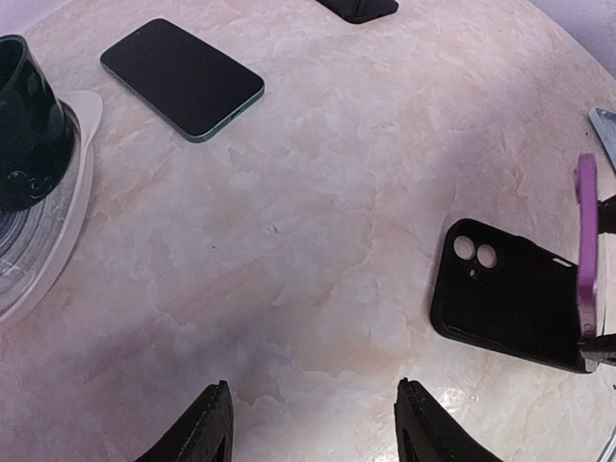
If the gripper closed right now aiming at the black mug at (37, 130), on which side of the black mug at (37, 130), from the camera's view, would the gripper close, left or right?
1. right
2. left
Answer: 1. right
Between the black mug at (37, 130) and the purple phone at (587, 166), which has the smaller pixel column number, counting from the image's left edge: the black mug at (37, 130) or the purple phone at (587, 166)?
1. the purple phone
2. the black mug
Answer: 2. the black mug
